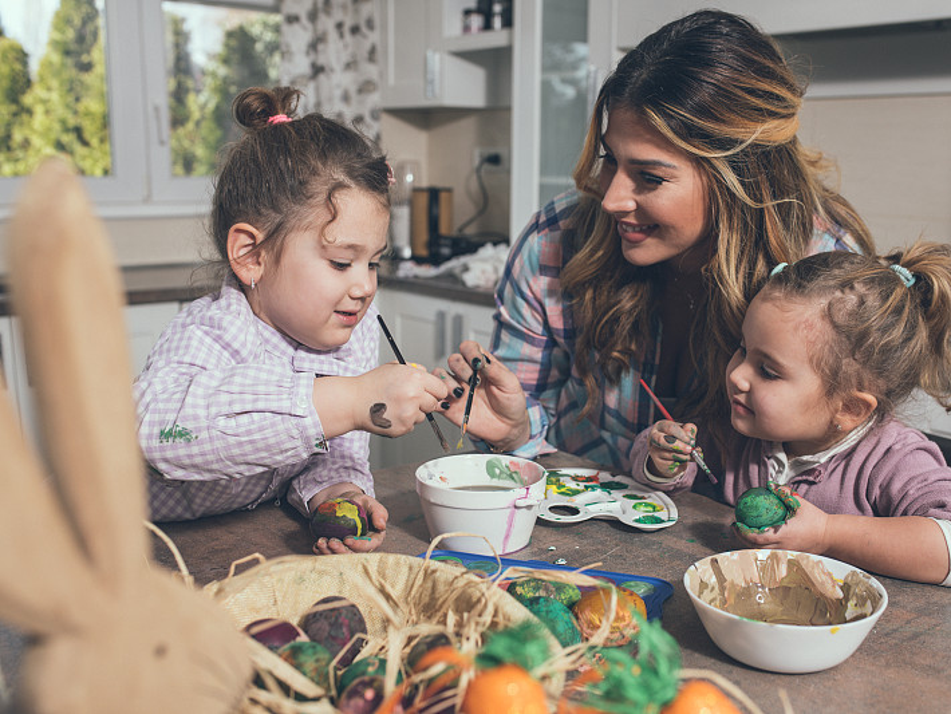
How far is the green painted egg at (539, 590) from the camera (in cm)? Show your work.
Endpoints: (506, 589), (580, 593)
Real span ≈ 7.1 cm
Span in the image = √((580 − 506)² + (593 − 589)²) = 74 px
Focal length ≈ 880 px
Depth = focal length × real span ÷ span in the image = 880 × 7.1 ÷ 74 = 84.4 cm
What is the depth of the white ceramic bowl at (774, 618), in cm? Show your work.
Endpoints: (684, 584), (889, 600)
Real span ≈ 18.0 cm
Span in the image = √((889 − 684)² + (600 − 584)²) = 206 px
Depth = focal length × real span ÷ span in the image = 880 × 18.0 ÷ 206 = 76.9 cm
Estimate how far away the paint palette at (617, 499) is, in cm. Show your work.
Endpoints: (542, 500), (678, 513)
Real span ≈ 18.9 cm
Span in the image = √((678 − 542)² + (513 − 500)²) = 137 px
Depth = focal length × real span ÷ span in the image = 880 × 18.9 ÷ 137 = 121.4 cm
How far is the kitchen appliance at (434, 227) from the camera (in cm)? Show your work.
Endpoints: (431, 186), (431, 261)
Real span ≈ 32.1 cm
Span in the image = 261 − 186 = 75 px
Depth = focal length × real span ÷ span in the image = 880 × 32.1 ÷ 75 = 376.6 cm
